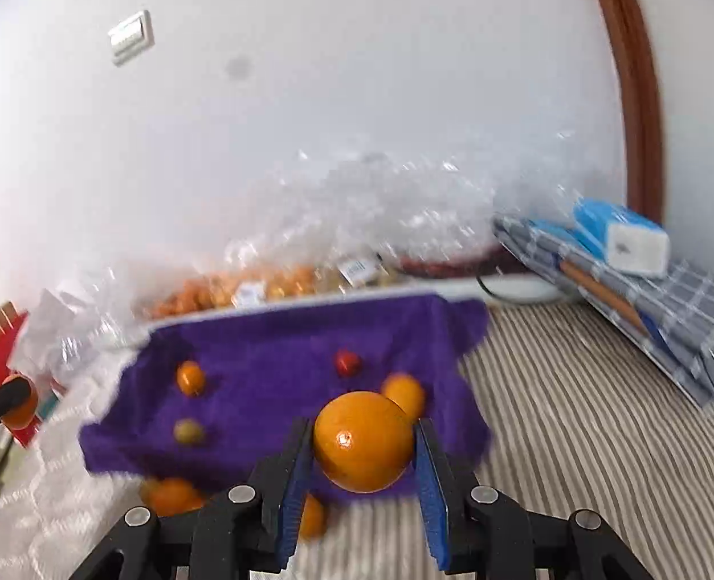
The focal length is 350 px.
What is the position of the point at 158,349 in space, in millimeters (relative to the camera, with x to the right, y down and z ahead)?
(-236, 63, 364)

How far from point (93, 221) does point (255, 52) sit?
43.8cm

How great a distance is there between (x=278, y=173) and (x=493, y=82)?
1.157 ft

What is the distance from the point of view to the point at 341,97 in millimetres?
459

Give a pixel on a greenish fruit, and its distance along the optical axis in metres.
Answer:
[188, 432], 0.251 metres

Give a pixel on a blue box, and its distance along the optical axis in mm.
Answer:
[624, 241], 302 mm

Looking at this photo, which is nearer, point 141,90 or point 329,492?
point 329,492

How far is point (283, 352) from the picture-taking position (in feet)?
1.19

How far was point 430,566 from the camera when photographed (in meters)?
0.15

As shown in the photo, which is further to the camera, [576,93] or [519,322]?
[576,93]

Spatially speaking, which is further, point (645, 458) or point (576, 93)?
point (576, 93)

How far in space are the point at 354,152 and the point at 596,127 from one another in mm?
402

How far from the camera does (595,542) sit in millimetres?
45

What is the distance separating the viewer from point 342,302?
373 mm

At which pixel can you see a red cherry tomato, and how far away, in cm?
[347, 362], 29.9 cm

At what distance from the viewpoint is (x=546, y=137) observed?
1.489ft

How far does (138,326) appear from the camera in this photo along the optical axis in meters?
0.42

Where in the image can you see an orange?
(404,394)

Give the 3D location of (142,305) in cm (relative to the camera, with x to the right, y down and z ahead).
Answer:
(-30.7, 1.3, 43.7)

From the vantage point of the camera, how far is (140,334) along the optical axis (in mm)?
409

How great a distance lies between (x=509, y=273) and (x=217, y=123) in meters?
0.47
